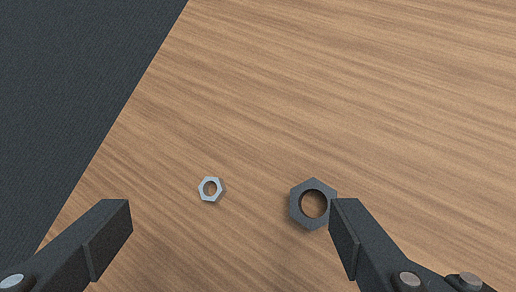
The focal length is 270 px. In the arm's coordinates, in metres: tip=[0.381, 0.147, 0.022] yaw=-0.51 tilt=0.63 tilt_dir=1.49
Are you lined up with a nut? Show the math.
Nut: at (297, 200)
Where the gripper would land if it went straight down: (280, 214)
Gap right in the picture ≈ 0.017 m
Gap up in the picture ≈ 0.009 m
Picture right, in the arm's axes = (cos(yaw), sin(yaw)) = (cos(-0.51), sin(-0.51)) = (0.873, -0.488)
Picture up, in the arm's axes = (-sin(yaw), cos(yaw)) = (0.488, 0.873)
Move = gap right × picture right + gap up × picture up = 0.017 × (0.873, -0.488) + 0.009 × (0.488, 0.873) = (0.019, 0.000) m
Target = tip + move = (0.381, 0.147) + (0.019, 0.000) = (0.400, 0.147) m
Distance to move = √(0.019² + 0.000²) = 0.019 m
Lined up (within 0.02 m)? 0.019 < 0.02, so yes
